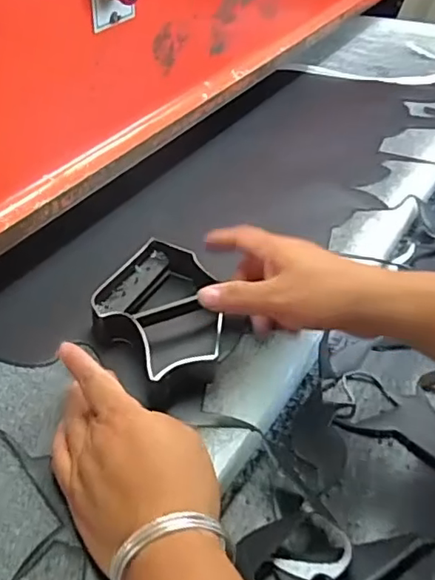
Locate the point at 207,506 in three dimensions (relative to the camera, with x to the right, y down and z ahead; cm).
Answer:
(-1.0, 11.0, 31.4)

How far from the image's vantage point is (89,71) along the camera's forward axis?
0.49 meters

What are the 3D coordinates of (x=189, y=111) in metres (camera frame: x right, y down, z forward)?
(-0.036, -0.220, 0.649)

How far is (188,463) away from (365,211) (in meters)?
0.38

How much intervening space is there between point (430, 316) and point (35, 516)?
0.912 ft

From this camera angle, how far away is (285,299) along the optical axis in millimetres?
396

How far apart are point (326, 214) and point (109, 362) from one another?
11.78 inches

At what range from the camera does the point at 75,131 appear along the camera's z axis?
0.51 m

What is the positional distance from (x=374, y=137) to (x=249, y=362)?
16.66 inches

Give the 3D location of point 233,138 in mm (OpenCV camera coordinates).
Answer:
(17, -205, 724)

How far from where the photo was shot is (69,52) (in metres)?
0.46

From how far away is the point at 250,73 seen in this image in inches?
28.54

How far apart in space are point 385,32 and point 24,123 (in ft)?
2.79

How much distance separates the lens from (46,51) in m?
0.43

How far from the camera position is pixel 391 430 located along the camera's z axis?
0.46m

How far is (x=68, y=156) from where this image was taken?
1.667 ft

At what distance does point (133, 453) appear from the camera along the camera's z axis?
325 millimetres

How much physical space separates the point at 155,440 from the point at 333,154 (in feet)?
1.60
